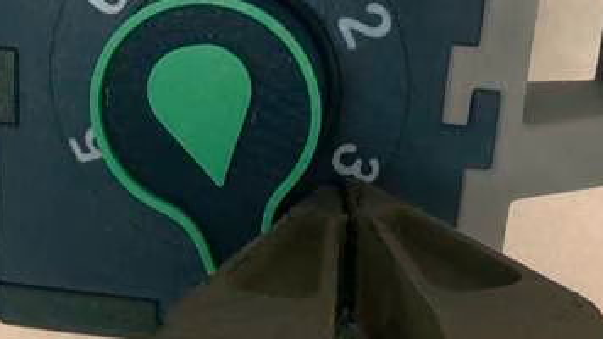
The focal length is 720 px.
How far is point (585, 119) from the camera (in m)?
0.144
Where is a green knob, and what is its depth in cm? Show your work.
Location: (202, 99)
Opposite edges: (129, 18), (295, 184)
Span in the image = sqrt((295 - 129)^2 + (184 - 18)^2) = 235 px
Physical span ≈ 4.1 cm
Distance from the camera = focal length * physical span / span in the image = 720 * 4.1 / 235 = 12.6 cm
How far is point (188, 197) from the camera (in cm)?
13.2
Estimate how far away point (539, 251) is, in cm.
24.3
